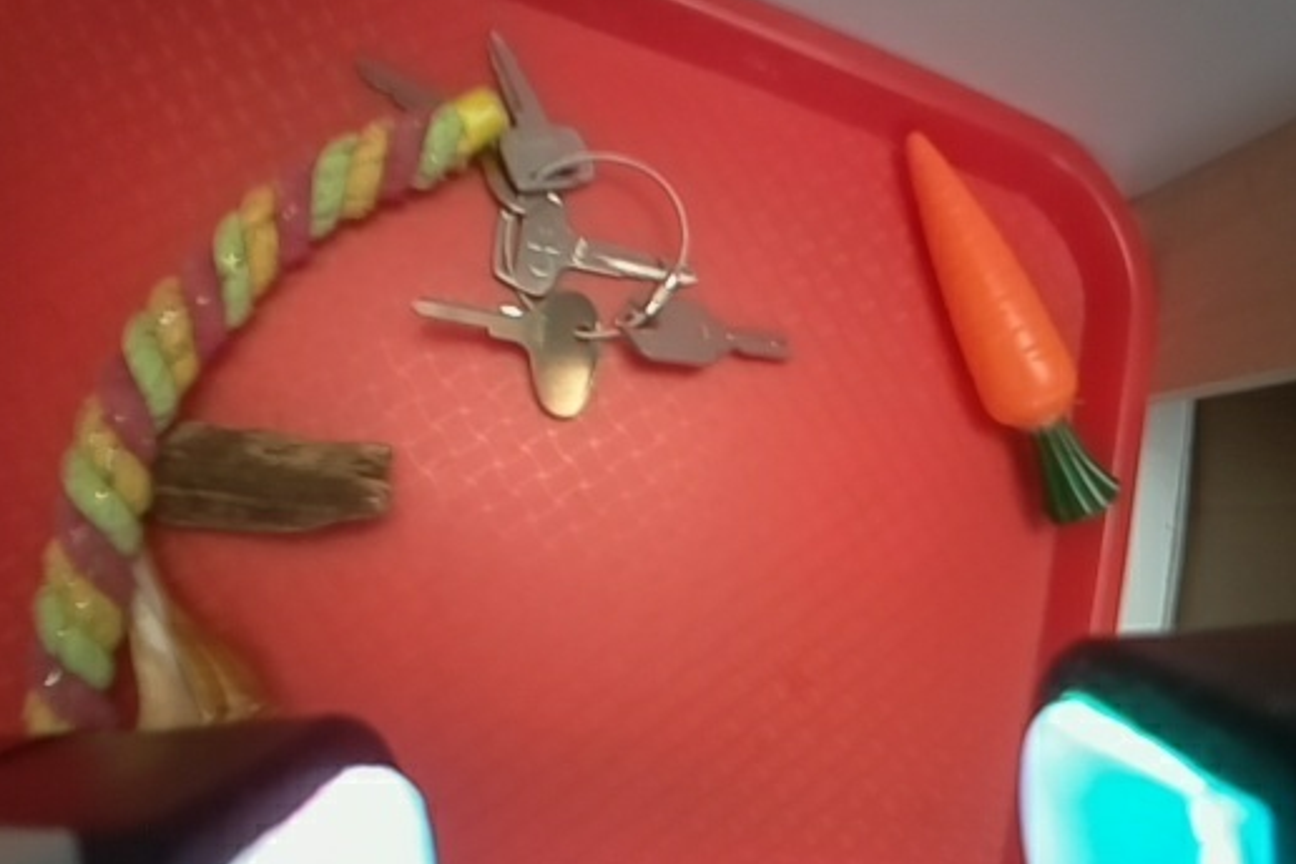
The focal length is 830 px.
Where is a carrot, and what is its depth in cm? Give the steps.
Location: (1020, 362)
Edges: (921, 133), (1085, 516)
Size in pixels = √((1085 - 921)² + (516 - 133)²) = 417 px
Physical size ≈ 12.8 cm
Distance from the camera = focal length × physical size / size in pixels = 830 × 12.8 / 417 = 25.5 cm
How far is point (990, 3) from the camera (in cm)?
22.6
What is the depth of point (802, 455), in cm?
24.4
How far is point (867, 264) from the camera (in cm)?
25.6
